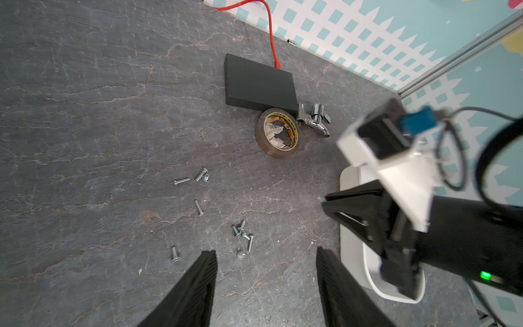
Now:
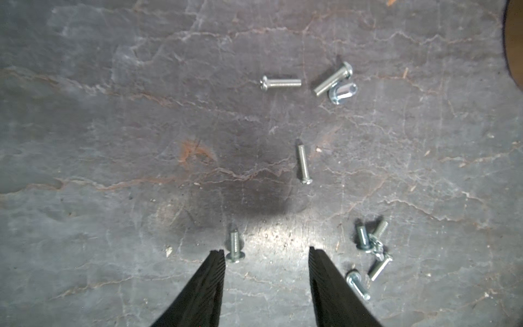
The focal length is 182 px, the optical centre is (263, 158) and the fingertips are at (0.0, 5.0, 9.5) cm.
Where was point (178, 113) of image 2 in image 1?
[140, 204]
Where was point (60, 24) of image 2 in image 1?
[89, 185]
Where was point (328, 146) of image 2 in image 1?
[208, 198]
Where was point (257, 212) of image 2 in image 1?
[183, 235]
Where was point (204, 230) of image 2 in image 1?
[158, 253]
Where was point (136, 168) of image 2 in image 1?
[121, 232]
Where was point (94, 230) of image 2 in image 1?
[98, 271]
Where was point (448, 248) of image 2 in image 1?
[280, 225]
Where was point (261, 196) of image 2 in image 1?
[184, 227]
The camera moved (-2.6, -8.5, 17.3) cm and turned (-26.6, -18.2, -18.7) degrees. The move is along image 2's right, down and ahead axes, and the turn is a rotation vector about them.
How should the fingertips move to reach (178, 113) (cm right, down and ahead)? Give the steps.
Match in image 1: (140, 204)
Lens distortion: small
With the camera's turn undone = (140, 204) rotated by (26.6, 18.2, 18.7) degrees = (215, 89)
Shift in x = 215 - 178 = 37 px
Pixels from centre = 215 - 263 = -48 px
Depth = (focal length * move right - pixels from centre * move ahead) / shift = (182 * (-2.6) - (-48) * 17.3) / 37 = (-473.2 - (-830.4)) / 37 = 357.2 / 37 = 9.7 cm
Right of the camera ~ -4.5 cm
Down from the camera ~ -2.2 cm
Offset = (right, down, depth) - fingertips = (-4.5, -2.2, 9.7) - (0.0, 5.0, 9.5) = (-4.5, -7.2, 0.2) cm
Is that point where the fingertips would close? no
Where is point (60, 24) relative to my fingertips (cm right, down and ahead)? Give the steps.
Match in image 1: (89, 185)
Lens distortion: small
With the camera's turn undone = (89, 185) rotated by (26.6, 18.2, 18.7) degrees = (178, 59)
Shift in x = 178 - 60 = 118 px
Pixels from centre = 178 - 263 = -85 px
Depth = (focal length * move right - pixels from centre * move ahead) / shift = (182 * (-2.6) - (-85) * 17.3) / 118 = (-473.2 - (-1470.5)) / 118 = 997.3 / 118 = 8.5 cm
Right of the camera ~ -9.6 cm
Down from the camera ~ -5.8 cm
Offset = (right, down, depth) - fingertips = (-9.6, -5.8, 8.5) - (0.0, 5.0, 9.5) = (-9.6, -10.8, -1.0) cm
Is that point where the fingertips would close? no
